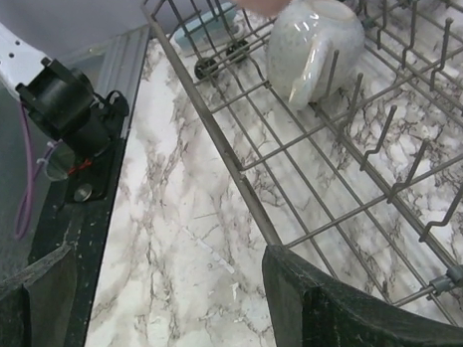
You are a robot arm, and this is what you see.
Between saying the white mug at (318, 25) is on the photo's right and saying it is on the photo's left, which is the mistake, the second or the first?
the second
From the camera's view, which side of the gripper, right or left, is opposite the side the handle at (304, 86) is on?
left
